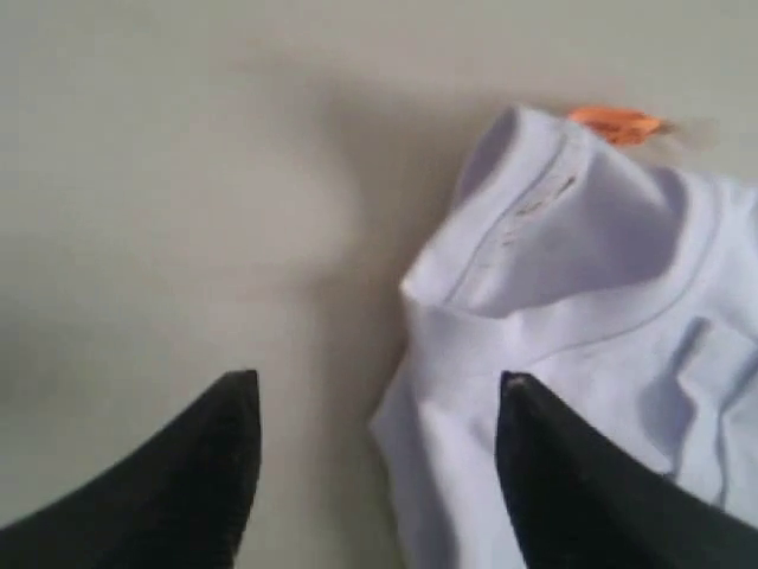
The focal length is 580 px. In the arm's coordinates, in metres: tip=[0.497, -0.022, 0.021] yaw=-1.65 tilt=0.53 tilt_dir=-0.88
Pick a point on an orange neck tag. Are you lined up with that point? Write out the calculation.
Orange neck tag: at (615, 122)
Spot straight below the gripper: (319, 373)
Offset right in the picture ≈ 0.105 m
Offset up in the picture ≈ 0.079 m
Picture right, in the arm's axes = (cos(yaw), sin(yaw)) = (cos(-1.65), sin(-1.65)) = (-0.079, -0.997)
Picture up, in the arm's axes = (-sin(yaw), cos(yaw)) = (0.997, -0.079)
Move = offset right × picture right + offset up × picture up = 0.105 × (-0.079, -0.997) + 0.079 × (0.997, -0.079) = (0.070, -0.111) m
Target = tip + move = (0.497, -0.022) + (0.070, -0.111) = (0.567, -0.133) m
Length of the move = √(0.070² + (-0.111)²) = 0.131 m
Lined up (within 0.02 m)? 0.131 ≥ 0.02, so no
